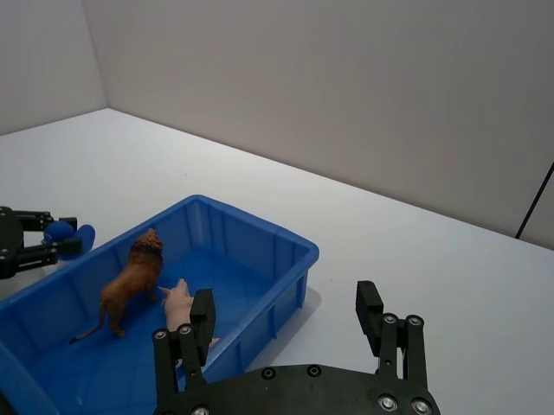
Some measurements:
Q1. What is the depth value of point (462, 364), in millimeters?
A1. 311

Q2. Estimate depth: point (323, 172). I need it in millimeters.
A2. 608

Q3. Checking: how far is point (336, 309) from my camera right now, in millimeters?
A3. 361

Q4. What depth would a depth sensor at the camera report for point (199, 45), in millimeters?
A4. 637

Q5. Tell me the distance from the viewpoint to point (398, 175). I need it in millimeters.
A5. 532

